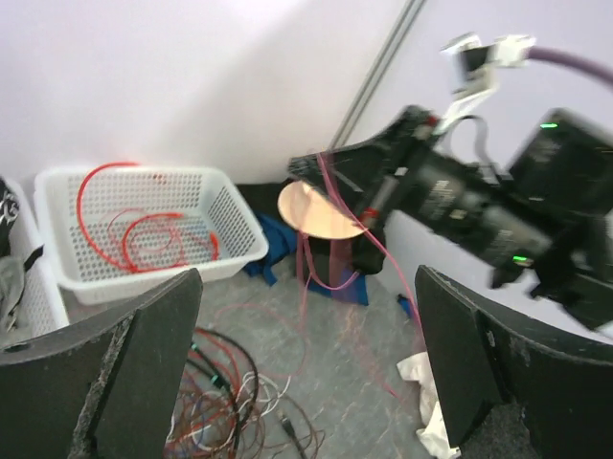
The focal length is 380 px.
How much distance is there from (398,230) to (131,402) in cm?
90.5

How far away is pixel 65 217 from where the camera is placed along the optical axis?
0.68m

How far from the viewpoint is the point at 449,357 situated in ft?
0.37

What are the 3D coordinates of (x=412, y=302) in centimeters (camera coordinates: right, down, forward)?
(25.0, 18.0, 93.4)

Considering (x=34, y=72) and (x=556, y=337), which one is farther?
(x=34, y=72)

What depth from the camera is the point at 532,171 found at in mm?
247

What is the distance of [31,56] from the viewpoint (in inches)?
20.05

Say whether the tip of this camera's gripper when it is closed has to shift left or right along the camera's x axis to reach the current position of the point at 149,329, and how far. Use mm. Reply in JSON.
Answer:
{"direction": "left", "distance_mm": 42}

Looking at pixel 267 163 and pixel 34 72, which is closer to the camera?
pixel 34 72

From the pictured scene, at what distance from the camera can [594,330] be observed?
0.29 m

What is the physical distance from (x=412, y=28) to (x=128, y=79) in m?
0.63

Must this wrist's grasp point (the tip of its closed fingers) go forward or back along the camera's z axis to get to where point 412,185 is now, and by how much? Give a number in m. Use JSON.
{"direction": "forward", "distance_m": 0.129}

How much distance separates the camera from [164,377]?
0.365 ft

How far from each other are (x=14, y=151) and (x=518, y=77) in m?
0.90

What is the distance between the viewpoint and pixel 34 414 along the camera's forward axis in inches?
2.37

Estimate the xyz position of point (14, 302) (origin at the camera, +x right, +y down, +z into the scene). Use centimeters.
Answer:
(-41.0, 9.9, 51.2)

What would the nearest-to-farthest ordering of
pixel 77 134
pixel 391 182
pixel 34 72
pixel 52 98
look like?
pixel 391 182, pixel 34 72, pixel 52 98, pixel 77 134

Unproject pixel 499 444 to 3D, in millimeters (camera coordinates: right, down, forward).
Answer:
(43, 49, 84)

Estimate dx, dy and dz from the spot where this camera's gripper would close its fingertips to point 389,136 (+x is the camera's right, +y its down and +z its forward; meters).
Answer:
(0.060, -0.090, 0.133)

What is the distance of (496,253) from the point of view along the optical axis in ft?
0.91

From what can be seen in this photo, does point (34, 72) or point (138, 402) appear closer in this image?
point (138, 402)

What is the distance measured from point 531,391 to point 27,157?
0.74m

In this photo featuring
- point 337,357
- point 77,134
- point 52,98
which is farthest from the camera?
point 337,357

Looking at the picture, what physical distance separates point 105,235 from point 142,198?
0.340 feet

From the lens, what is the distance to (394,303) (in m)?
0.93

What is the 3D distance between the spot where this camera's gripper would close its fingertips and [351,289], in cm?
74.5

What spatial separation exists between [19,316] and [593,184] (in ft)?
2.18
